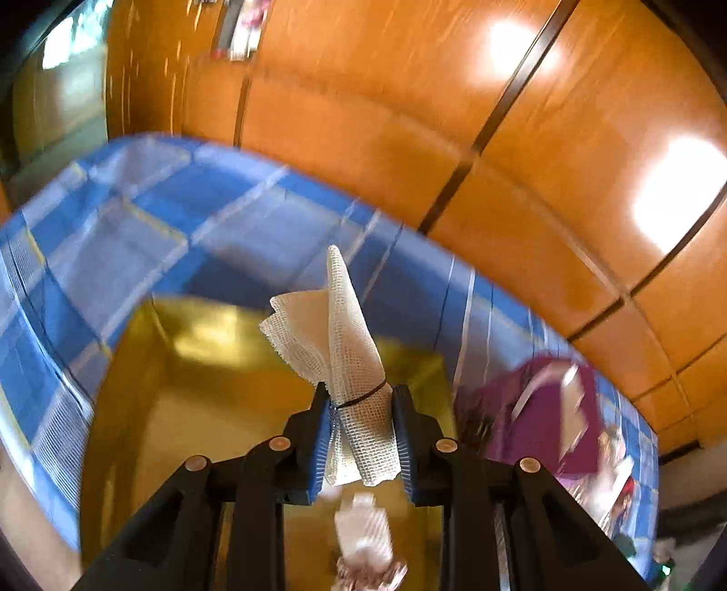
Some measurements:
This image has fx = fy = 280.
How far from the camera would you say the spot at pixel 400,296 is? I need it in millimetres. 331
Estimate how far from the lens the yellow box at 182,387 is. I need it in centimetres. 19.9
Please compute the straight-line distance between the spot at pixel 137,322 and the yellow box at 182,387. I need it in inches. 2.7
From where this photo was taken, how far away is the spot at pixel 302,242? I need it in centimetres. 32.6
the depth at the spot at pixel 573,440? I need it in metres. 0.132
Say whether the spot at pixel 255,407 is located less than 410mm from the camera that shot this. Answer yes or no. yes
